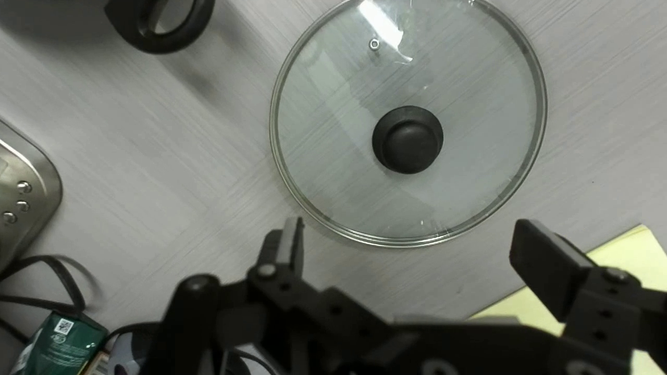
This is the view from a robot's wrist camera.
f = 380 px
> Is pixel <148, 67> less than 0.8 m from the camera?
yes
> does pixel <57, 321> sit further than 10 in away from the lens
yes
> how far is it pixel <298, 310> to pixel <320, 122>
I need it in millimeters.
Estimated: 281 mm.
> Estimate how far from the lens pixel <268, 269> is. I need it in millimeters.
114 mm, roughly.
